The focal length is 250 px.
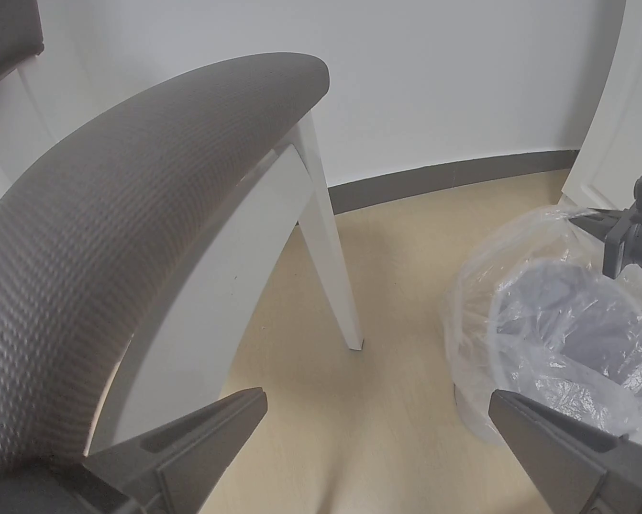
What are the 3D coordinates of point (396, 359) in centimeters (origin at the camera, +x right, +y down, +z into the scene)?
(13.3, 18.7, 41.3)

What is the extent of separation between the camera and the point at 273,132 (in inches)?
3.62

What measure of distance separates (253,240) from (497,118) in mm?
751

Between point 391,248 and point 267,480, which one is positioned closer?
point 267,480

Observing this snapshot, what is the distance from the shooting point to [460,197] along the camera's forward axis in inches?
25.77

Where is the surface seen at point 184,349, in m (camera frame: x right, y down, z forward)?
(-0.054, 0.034, 0.088)

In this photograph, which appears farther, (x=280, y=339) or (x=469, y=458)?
(x=280, y=339)

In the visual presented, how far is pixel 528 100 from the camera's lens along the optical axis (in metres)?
0.474

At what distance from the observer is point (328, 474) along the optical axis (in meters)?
0.315

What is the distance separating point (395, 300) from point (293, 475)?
38.1 centimetres

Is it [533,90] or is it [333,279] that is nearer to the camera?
[333,279]

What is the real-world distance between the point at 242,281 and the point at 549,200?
2.980 feet

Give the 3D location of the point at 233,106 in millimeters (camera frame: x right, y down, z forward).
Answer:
(-32, -51, 77)

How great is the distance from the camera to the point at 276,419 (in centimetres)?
39.3

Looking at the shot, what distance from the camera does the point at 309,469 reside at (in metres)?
0.326

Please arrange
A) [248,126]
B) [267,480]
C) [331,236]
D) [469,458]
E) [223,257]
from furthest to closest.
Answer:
[267,480], [469,458], [331,236], [223,257], [248,126]

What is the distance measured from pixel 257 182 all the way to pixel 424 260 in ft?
1.627

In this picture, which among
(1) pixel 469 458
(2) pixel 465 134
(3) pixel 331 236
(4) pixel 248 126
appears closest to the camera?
(4) pixel 248 126

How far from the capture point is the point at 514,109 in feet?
1.642

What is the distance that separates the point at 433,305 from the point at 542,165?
2.400 ft

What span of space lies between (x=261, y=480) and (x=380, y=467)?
20.5 centimetres

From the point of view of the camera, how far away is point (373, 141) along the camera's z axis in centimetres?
56.4

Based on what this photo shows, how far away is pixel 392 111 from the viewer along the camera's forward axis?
1.678ft
